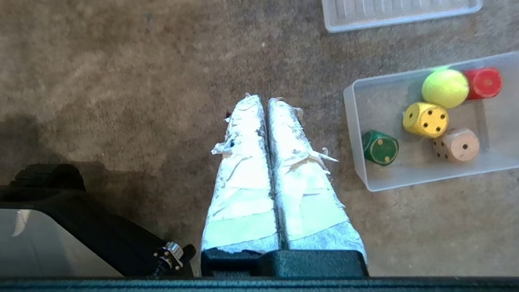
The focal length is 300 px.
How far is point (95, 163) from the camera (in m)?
0.566
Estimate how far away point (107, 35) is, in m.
0.551
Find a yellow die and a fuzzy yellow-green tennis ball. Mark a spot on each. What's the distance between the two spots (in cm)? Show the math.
Yellow die: pixel (425, 115), depth ≈ 49.0 cm
Fuzzy yellow-green tennis ball: pixel (446, 88), depth ≈ 48.1 cm
Gap in the image plane ≈ 5.1 cm
Depth gap = 49.0 - 48.1 = 0.9 cm
Total distance = sqrt(gap in the image plane^2 + depth gap^2) = sqrt(5.1^2 + 0.9^2) = 5.2 cm
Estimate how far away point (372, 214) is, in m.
0.556
